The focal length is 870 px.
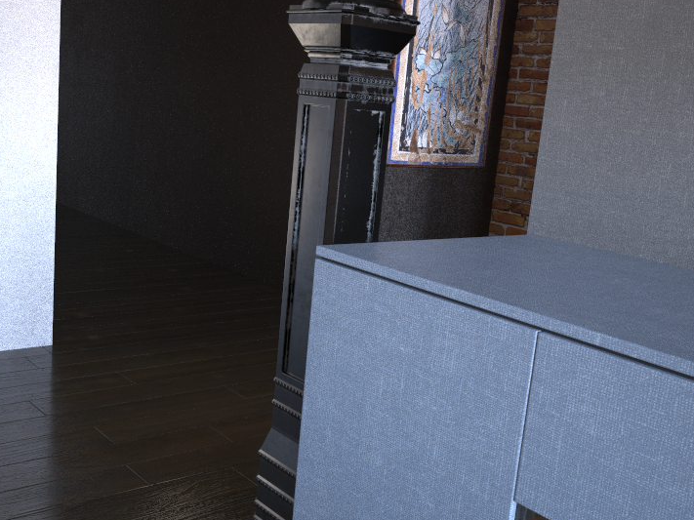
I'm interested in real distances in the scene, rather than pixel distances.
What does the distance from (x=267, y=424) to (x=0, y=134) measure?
148 centimetres

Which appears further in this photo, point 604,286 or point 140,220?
point 140,220

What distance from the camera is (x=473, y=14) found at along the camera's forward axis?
4.59 metres

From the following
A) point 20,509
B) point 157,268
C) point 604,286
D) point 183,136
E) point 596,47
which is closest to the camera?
point 604,286

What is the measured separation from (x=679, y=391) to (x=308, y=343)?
702 millimetres

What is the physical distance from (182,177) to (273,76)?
116 centimetres

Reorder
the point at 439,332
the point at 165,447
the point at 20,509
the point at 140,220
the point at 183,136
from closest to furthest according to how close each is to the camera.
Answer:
the point at 439,332
the point at 20,509
the point at 165,447
the point at 183,136
the point at 140,220

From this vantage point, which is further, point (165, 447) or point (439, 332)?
point (165, 447)

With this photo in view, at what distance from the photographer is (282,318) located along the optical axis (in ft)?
6.22

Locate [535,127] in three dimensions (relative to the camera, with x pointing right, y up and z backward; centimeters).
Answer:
(104, 73, -482)

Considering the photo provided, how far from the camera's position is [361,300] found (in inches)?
56.2

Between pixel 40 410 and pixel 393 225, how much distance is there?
2.28 m

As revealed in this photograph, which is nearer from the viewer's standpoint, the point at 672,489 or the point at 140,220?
the point at 672,489

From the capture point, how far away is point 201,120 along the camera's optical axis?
539 cm

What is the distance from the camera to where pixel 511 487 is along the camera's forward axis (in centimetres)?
120

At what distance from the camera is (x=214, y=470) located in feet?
8.22

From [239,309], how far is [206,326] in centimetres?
37

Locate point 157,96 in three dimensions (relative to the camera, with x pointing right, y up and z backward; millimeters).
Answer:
(-1268, 1098, -5797)

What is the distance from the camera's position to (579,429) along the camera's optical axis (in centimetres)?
112

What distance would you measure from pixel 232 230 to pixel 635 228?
2.46m

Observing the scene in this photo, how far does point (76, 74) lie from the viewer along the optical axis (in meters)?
6.77

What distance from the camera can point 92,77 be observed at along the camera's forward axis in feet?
21.5

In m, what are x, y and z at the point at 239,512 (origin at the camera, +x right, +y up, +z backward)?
(-0.28, -0.67, -2.27)
